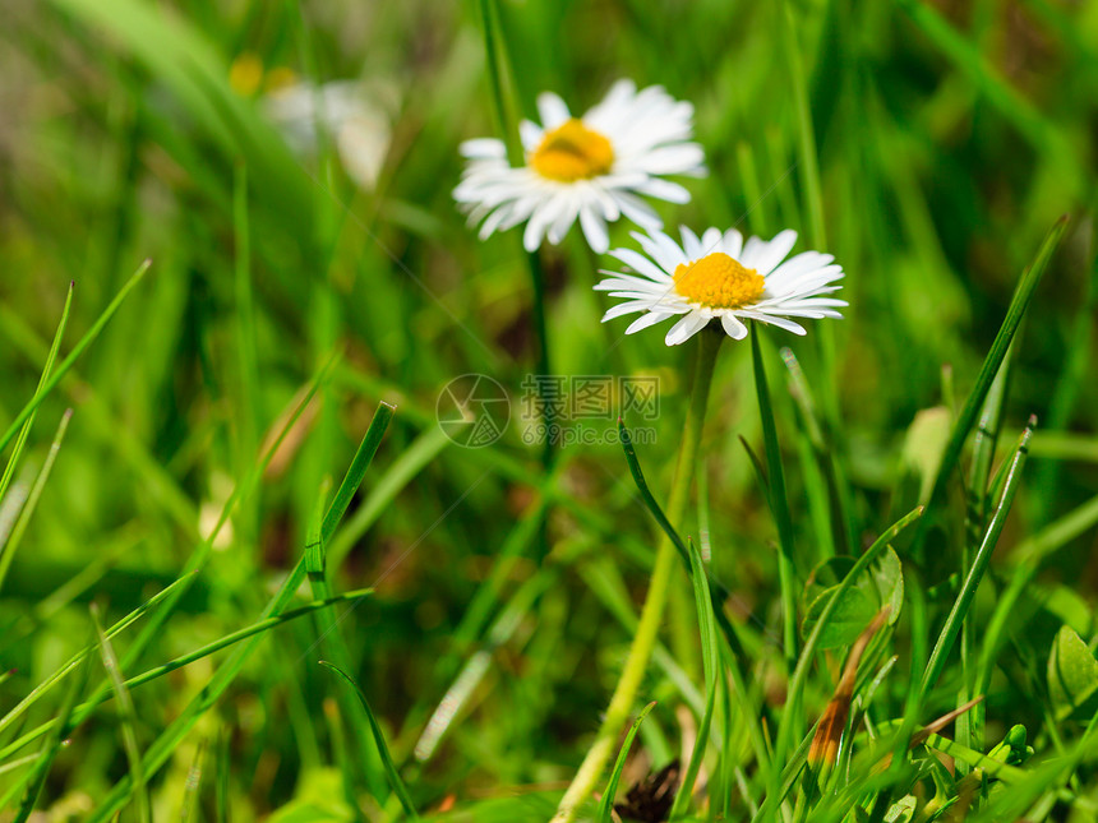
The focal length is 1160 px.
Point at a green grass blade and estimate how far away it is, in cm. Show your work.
Position in the image: (776, 503)
Endpoints: (757, 323), (788, 710)
Size in the image = sqrt((788 - 757)^2 + (710 - 323)^2) = 388 px
Actual size: about 3.3 cm
Depth = focal length * actual size / size in the image = 1160 * 3.3 / 388 = 9.9 cm
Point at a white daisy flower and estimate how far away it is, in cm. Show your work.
Position in the image: (584, 167)
Endpoints: (458, 203), (691, 134)
Size in the image = sqrt((691 - 458)^2 + (203 - 134)^2) = 243 px
Actual size: about 2.7 cm
Depth = focal length * actual size / size in the image = 1160 * 2.7 / 243 = 12.9 cm
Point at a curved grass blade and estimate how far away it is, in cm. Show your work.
Position in the image: (239, 657)
Endpoints: (101, 822), (392, 408)
Size in the image = sqrt((392 - 101)^2 + (822 - 408)^2) = 506 px
Actual size: about 4.2 cm
Depth = focal length * actual size / size in the image = 1160 * 4.2 / 506 = 9.6 cm
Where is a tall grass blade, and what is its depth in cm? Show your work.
Position in the image: (990, 369)
Endpoints: (916, 542), (1064, 216)
Size in the image = sqrt((1064 - 916)^2 + (542 - 216)^2) = 358 px
Actual size: about 3.0 cm
Depth = focal length * actual size / size in the image = 1160 * 3.0 / 358 = 9.7 cm
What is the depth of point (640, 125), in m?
0.136
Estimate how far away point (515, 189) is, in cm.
12.7
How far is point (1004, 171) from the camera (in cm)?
19.0
